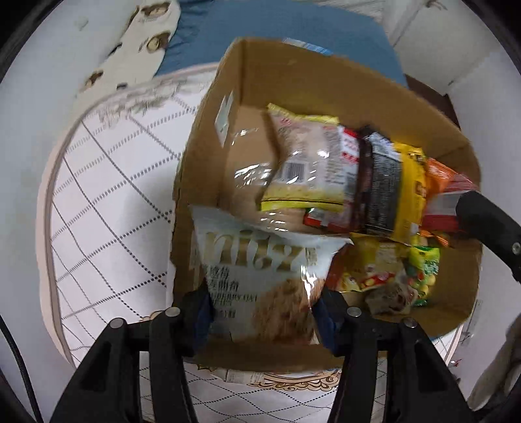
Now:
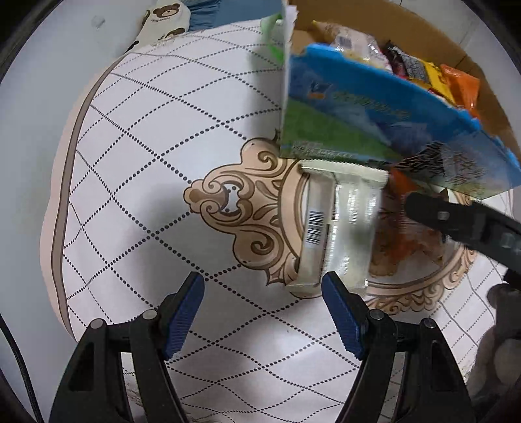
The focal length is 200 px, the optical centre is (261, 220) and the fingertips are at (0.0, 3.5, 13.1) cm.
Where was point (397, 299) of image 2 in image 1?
[293, 384]
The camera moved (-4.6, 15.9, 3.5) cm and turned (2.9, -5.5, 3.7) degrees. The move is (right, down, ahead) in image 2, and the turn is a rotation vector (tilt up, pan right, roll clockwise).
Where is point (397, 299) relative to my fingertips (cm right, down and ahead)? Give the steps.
In image 1: (293, 384)
Lens distortion: too large to triangulate
Depth by eye ≈ 15.8 cm
Right of the camera ≈ 14.0 cm
Down from the camera ≈ 8.2 cm
From the fingertips = (right, down, depth) - fingertips = (14.0, 8.2, 15.8) - (0.0, 3.5, 13.1) = (14.0, 4.7, 2.7) cm
Would closing now pinch that exact spot? no
